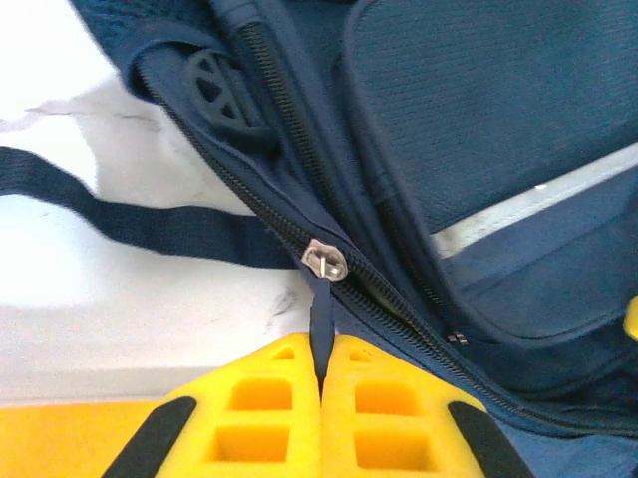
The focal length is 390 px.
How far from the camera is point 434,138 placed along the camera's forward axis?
0.489 feet

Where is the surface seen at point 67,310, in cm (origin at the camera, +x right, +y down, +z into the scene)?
(-9.0, 2.6, 13.8)

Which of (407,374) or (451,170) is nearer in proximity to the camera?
(407,374)

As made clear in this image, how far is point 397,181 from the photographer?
5.33 inches

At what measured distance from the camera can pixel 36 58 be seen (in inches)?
5.90

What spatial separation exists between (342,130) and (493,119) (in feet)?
0.23

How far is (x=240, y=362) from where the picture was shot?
3.02 inches

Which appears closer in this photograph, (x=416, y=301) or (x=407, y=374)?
(x=407, y=374)

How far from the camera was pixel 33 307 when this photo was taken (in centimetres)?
13.5

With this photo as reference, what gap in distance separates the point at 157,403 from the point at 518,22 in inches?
8.54

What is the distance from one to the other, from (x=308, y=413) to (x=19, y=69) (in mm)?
168

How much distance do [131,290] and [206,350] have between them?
0.122ft

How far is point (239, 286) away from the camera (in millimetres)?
164

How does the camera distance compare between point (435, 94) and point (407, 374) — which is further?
point (435, 94)

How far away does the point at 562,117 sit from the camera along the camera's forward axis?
17.1 cm

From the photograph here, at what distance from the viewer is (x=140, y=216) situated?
152mm

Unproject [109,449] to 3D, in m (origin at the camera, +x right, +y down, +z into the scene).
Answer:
(-0.068, 0.069, 0.126)

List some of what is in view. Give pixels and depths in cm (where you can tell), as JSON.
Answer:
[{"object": "silver zipper slider", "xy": [326, 262]}, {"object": "dark strap", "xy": [130, 219], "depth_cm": 15.0}]
